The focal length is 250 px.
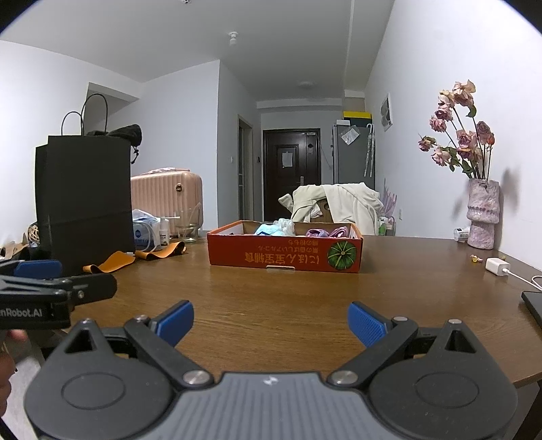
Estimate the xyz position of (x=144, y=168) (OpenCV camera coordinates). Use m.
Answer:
(-1.788, -1.074, 3.112)

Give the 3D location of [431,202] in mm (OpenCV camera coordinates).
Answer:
(961, -253, 1287)

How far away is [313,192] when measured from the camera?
1.43 m

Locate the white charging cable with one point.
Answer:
[515, 275]

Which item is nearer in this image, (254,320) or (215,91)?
(254,320)

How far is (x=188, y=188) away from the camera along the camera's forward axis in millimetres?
829

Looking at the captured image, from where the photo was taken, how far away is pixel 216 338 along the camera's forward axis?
0.896 feet

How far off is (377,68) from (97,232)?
3097mm

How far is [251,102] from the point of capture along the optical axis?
4094 millimetres

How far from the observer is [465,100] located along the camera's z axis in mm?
454

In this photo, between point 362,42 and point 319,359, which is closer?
point 319,359

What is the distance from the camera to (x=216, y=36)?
205.7 centimetres

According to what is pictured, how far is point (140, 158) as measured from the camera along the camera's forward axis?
10.148 ft

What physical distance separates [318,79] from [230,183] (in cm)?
219.7

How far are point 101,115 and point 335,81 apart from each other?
152.57 inches

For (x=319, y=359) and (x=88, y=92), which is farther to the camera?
(x=88, y=92)

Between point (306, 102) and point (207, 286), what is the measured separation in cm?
477.0

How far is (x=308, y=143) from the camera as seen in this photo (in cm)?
470.0
